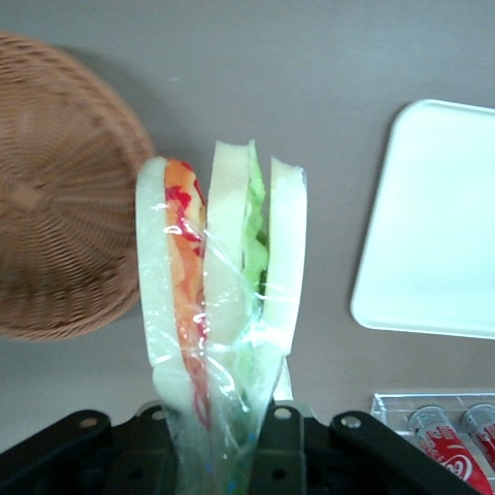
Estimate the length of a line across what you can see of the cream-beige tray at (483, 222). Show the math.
True size ≈ 27.5 cm
Edges: (469, 336), (490, 109)
Apparent size = √((490 - 469)² + (336 - 109)²) = 228 px
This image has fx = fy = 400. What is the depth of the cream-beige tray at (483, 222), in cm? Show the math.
Depth = focal length · true size / apparent size = 400 · 27.5 / 228 = 48.2 cm
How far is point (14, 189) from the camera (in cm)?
40.1
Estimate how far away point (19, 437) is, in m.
0.543
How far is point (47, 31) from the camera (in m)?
0.363
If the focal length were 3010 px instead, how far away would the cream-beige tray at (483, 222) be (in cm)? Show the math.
Depth = focal length · true size / apparent size = 3010 · 27.5 / 228 = 363.0 cm
